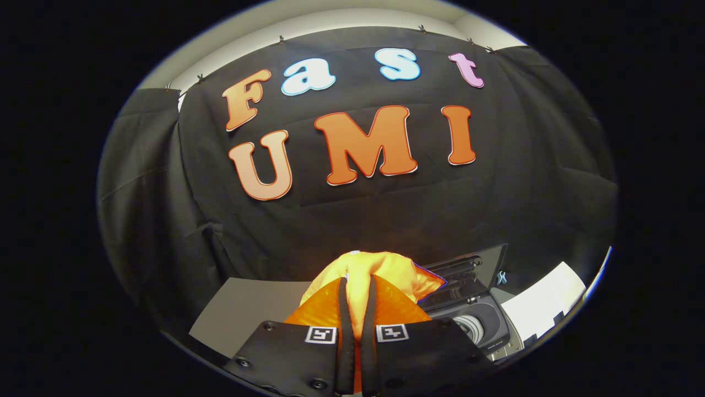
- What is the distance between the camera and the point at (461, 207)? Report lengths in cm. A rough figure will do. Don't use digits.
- seventy-six centimetres
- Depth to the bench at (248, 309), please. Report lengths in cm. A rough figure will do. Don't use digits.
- forty-two centimetres
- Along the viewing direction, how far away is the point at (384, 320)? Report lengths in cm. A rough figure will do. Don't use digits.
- eight centimetres
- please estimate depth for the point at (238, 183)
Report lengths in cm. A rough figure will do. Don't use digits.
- sixty-seven centimetres
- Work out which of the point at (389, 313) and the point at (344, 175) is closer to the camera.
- the point at (389, 313)
